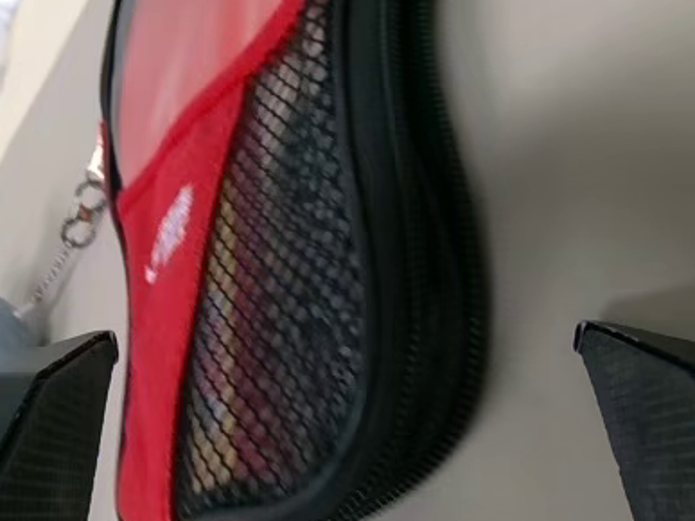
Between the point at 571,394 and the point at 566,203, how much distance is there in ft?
0.094

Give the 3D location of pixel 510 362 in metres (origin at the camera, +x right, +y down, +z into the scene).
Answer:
(0.025, 0.016, 0.113)

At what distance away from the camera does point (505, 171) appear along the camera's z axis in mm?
123

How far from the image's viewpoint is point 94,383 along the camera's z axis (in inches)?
3.58

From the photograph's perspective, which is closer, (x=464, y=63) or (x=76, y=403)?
(x=76, y=403)

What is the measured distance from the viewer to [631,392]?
0.090 meters

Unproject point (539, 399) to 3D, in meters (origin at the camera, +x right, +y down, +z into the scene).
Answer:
(0.028, 0.021, 0.108)

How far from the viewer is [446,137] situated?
0.435 ft

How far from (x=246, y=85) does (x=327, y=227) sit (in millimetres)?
73

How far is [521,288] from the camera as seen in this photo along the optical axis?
0.115 metres

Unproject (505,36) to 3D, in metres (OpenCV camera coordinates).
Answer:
(0.027, -0.039, 0.130)

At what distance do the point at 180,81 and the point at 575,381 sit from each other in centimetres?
13.8

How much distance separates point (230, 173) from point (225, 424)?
0.055 m

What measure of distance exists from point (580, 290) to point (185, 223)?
3.80 inches

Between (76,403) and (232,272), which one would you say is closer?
(76,403)

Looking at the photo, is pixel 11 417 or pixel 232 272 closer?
pixel 11 417

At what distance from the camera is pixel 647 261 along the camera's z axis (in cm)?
10.2

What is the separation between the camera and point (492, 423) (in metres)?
0.112

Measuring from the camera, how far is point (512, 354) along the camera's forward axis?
114 millimetres

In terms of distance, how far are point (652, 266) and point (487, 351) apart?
2.8 centimetres

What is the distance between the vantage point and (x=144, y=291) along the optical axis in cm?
17.8
